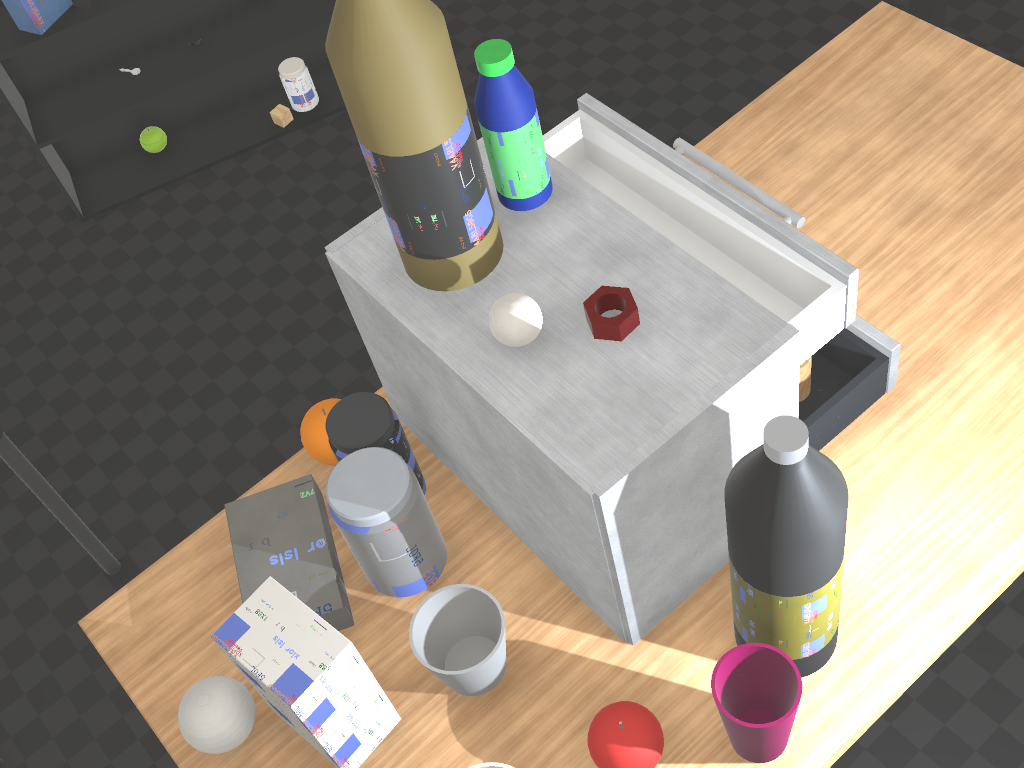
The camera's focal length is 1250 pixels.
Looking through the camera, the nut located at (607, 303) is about 1000 mm away.
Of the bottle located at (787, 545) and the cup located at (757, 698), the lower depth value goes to the bottle.
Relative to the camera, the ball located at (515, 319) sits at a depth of 969 mm.
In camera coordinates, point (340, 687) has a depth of 996 mm.
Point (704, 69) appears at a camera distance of 2778 mm.
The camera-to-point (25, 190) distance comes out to 2940 mm.
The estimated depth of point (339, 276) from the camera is 1114 mm.
